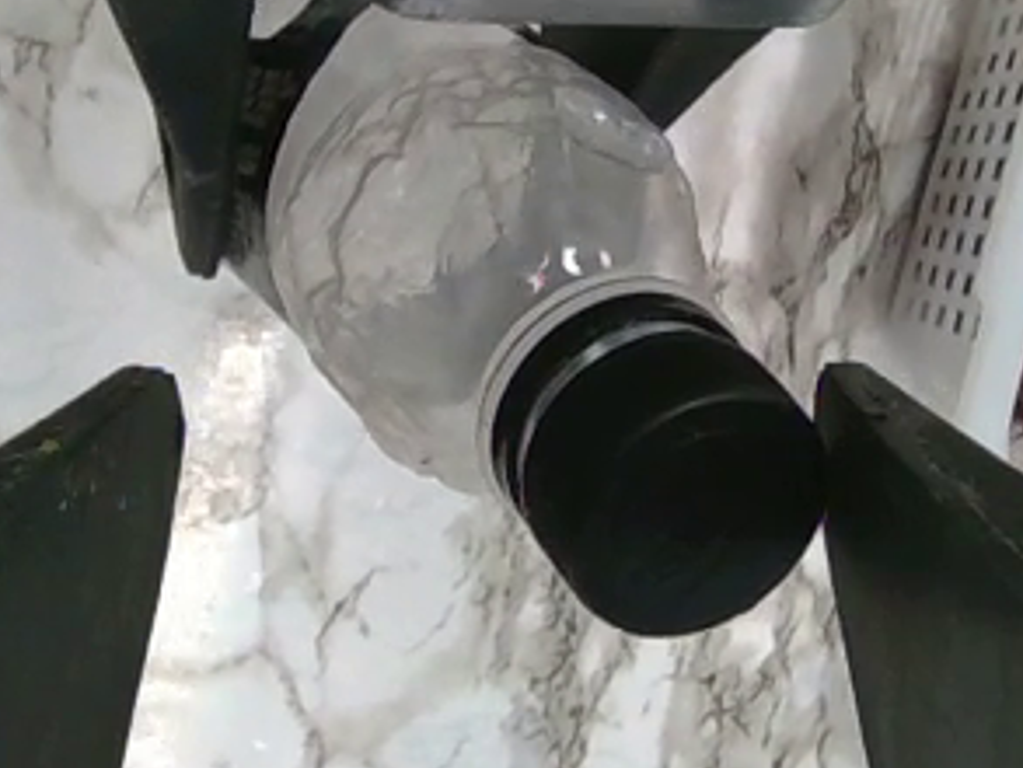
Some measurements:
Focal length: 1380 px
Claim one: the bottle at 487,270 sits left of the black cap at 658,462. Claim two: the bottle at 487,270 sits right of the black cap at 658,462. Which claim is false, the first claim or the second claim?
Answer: the second claim
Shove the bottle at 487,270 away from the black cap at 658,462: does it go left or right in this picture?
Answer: left
